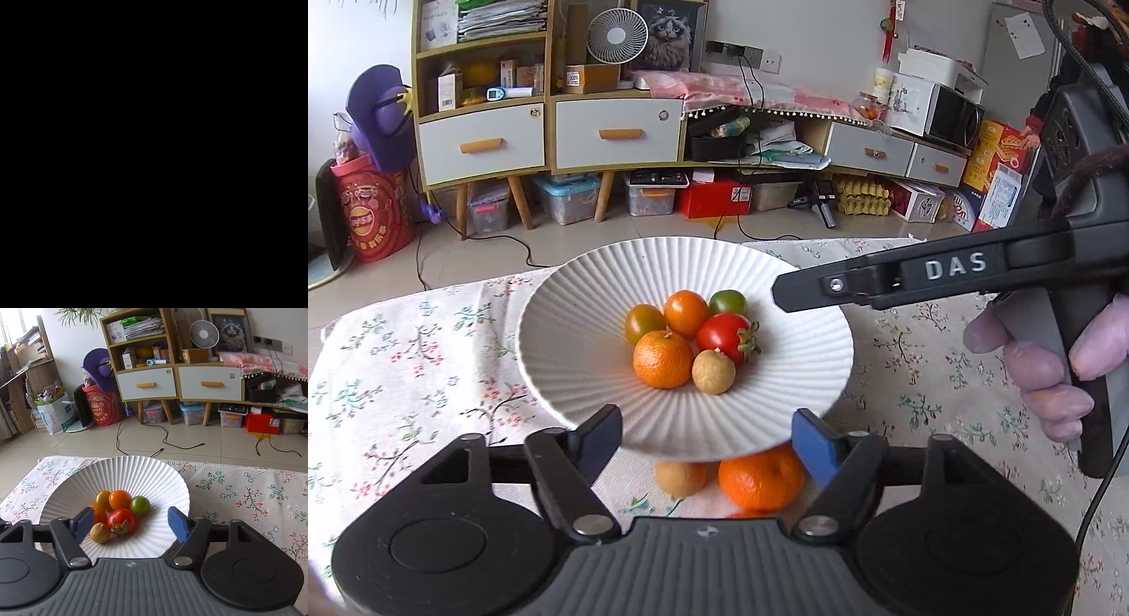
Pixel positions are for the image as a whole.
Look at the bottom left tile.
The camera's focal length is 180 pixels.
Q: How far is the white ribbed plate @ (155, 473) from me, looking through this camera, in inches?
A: 10.2 inches
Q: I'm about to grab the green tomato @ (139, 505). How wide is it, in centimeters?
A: 2.5 centimeters
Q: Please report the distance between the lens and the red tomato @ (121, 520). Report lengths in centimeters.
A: 20.0 centimeters
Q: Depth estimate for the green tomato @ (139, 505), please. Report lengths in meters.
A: 0.216 meters
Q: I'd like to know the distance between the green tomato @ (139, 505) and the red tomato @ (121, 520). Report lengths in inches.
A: 1.2 inches
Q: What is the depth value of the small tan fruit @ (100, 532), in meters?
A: 0.197 meters
